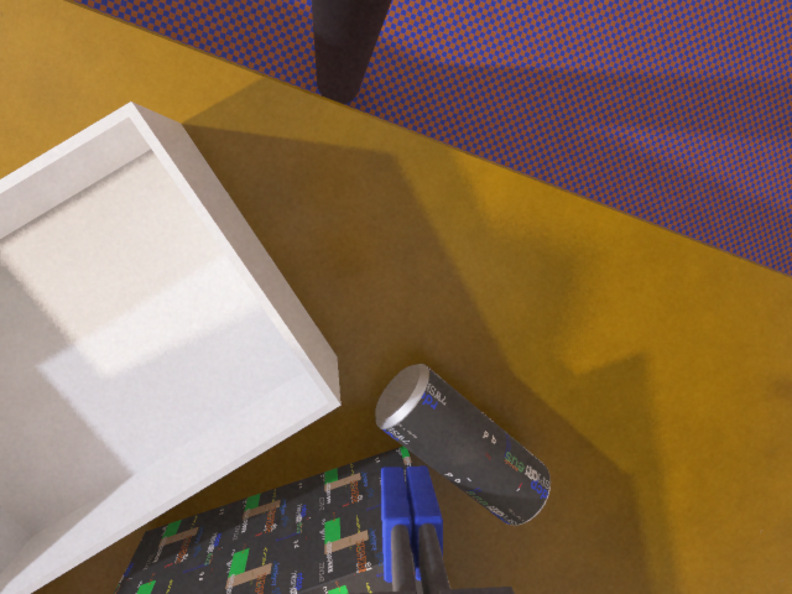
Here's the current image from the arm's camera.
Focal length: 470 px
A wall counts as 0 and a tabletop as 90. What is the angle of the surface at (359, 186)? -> 90 deg
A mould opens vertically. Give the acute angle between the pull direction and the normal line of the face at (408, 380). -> 90 deg
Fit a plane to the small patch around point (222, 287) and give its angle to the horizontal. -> 0 deg
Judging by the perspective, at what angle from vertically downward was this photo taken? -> 16 deg
